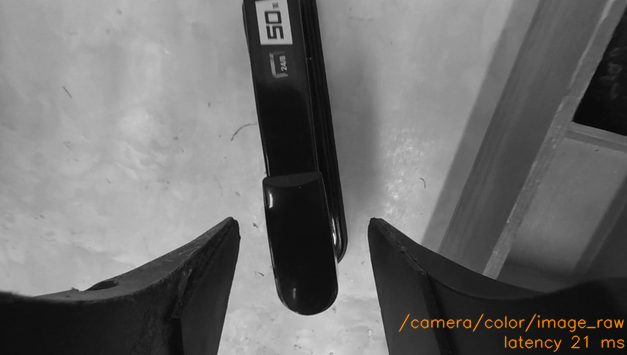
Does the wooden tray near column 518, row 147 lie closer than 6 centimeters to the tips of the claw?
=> No.
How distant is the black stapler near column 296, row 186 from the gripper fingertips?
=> 3 centimeters.
